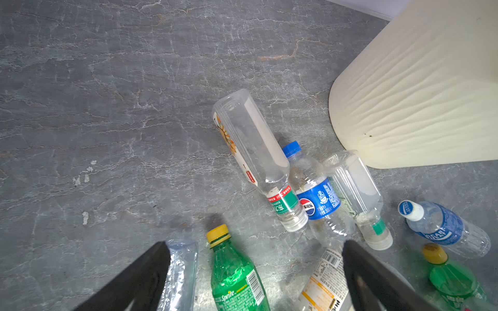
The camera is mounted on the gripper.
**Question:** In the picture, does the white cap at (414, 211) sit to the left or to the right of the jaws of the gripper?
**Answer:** Right.

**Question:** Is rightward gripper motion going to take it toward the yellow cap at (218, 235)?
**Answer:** No.

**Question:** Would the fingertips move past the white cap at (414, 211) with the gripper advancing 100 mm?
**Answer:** No.

